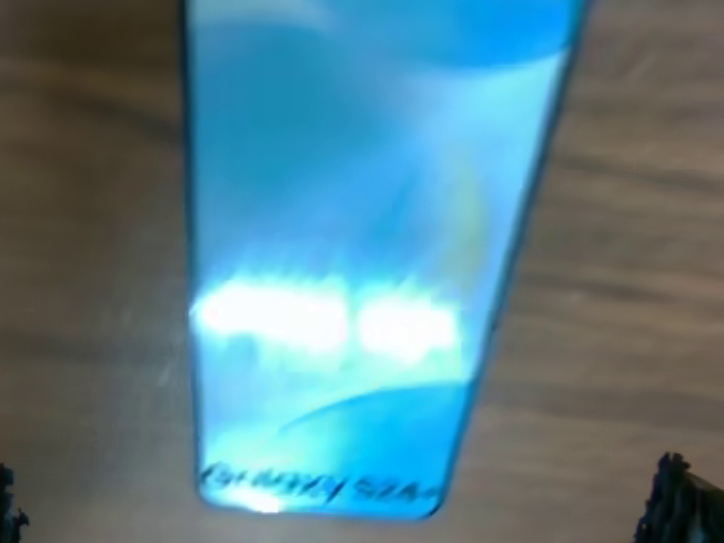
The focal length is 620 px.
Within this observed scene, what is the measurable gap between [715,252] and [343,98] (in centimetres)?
10.0

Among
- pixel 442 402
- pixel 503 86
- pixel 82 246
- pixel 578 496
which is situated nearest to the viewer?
pixel 503 86

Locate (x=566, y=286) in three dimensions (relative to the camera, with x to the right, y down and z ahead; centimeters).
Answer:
(5.1, 0.4, 16.1)

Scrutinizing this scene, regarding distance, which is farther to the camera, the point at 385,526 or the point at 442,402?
the point at 385,526

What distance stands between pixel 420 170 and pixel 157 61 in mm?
60

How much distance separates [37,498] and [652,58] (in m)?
0.214

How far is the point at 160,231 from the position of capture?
0.483 ft

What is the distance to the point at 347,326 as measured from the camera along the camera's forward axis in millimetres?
154

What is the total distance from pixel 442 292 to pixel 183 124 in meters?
0.071

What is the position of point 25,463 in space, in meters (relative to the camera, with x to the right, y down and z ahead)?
(-0.107, 0.061, 0.186)

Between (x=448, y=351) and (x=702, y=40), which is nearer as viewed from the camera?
(x=702, y=40)

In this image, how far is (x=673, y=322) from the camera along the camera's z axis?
0.554 feet

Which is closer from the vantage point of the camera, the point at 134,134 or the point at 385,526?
the point at 134,134

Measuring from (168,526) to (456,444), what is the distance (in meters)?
0.103

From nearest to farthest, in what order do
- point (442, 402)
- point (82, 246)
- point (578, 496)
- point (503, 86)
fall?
point (503, 86), point (82, 246), point (442, 402), point (578, 496)

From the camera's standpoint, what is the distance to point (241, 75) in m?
0.122

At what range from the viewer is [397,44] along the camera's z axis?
4.75 inches

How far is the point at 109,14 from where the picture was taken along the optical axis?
0.122m

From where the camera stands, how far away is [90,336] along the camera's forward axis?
0.162 metres

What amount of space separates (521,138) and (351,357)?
0.219ft

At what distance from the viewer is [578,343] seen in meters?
0.171

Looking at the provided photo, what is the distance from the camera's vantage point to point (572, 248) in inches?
6.12

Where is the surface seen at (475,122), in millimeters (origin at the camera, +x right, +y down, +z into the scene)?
(23, -30, 129)
